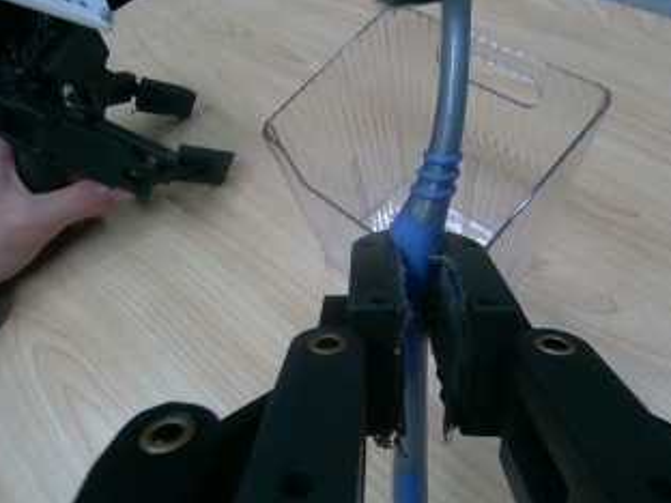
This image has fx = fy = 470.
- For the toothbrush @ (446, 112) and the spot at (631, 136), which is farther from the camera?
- The spot at (631, 136)
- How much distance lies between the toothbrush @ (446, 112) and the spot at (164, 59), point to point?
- 0.413 m
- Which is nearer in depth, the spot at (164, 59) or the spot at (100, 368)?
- The spot at (100, 368)
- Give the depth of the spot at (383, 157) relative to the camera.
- 0.278 m
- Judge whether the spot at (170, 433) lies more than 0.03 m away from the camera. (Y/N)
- Y
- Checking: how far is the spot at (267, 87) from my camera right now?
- 0.386 m
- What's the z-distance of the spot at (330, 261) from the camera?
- 0.280 m
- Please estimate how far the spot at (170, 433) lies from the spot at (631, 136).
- 0.331 m
